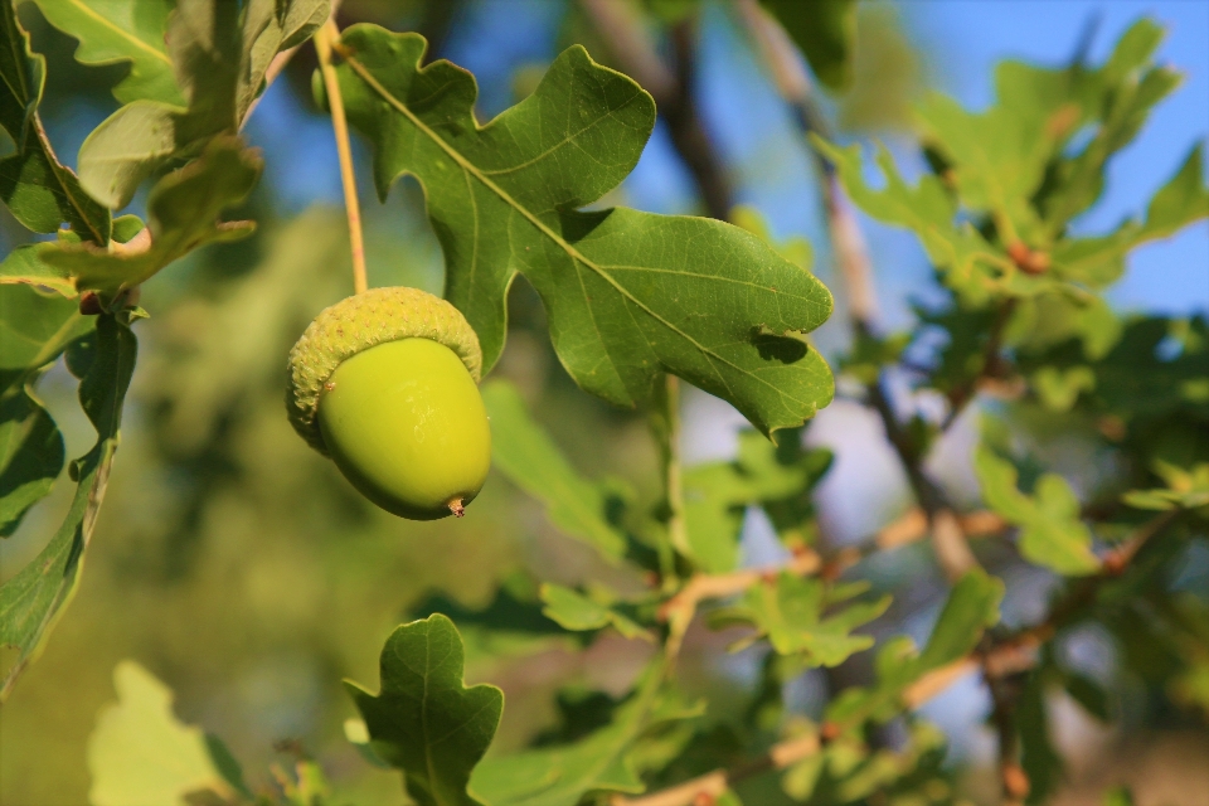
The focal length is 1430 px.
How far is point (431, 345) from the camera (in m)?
0.166
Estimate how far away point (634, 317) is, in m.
0.169
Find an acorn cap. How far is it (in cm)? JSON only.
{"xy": [367, 334], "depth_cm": 16.7}
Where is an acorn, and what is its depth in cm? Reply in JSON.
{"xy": [394, 401], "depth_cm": 15.9}
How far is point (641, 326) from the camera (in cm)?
16.9
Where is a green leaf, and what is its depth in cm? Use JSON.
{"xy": [587, 256], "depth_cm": 16.9}
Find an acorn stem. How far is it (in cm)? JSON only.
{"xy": [341, 151], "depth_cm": 16.3}
